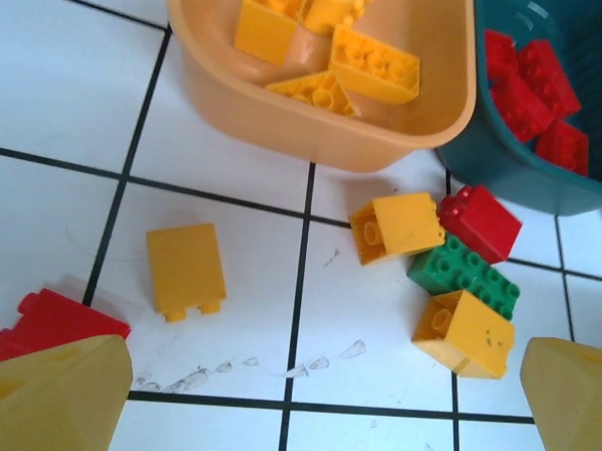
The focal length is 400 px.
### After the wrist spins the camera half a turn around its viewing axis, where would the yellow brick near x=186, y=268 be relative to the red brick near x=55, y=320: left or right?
Left.

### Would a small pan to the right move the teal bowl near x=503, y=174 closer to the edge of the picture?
No.

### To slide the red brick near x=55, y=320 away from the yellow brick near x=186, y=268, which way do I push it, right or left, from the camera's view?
Left.

